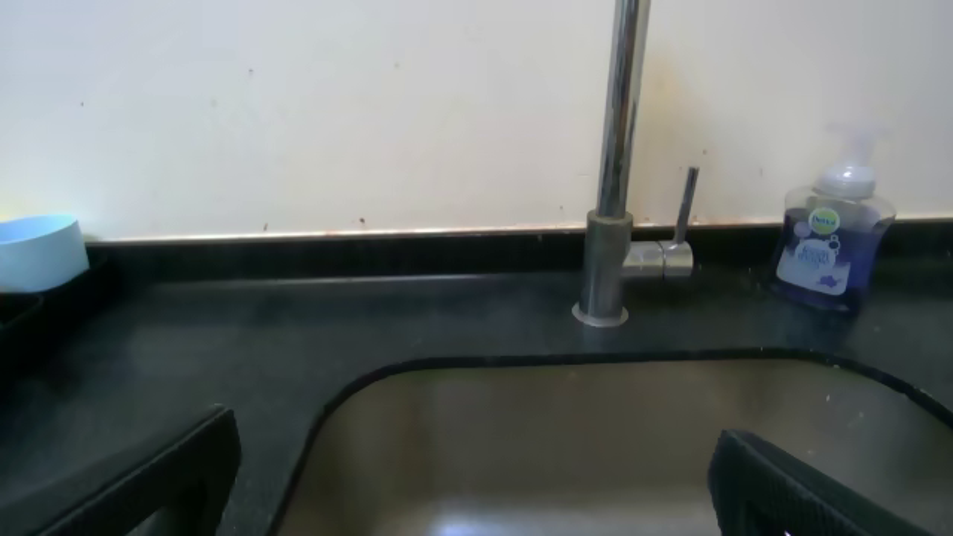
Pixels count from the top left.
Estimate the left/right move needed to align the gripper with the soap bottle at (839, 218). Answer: right 9.9 inches
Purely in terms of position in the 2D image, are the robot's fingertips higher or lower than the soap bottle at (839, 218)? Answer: lower
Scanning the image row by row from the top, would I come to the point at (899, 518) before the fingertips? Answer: no
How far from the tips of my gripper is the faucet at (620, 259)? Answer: ~11.1 inches
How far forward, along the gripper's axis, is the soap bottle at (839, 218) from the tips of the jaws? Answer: ~10.6 inches
